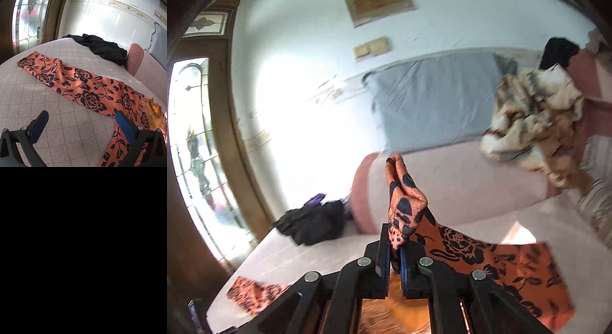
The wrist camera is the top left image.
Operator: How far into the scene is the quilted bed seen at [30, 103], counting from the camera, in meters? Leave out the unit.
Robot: 0.154
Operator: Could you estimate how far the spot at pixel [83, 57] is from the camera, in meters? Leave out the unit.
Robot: 0.390
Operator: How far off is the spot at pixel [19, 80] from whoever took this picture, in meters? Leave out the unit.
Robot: 0.185
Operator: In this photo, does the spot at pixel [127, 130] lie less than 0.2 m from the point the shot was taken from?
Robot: yes
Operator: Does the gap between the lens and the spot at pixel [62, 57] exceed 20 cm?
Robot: yes
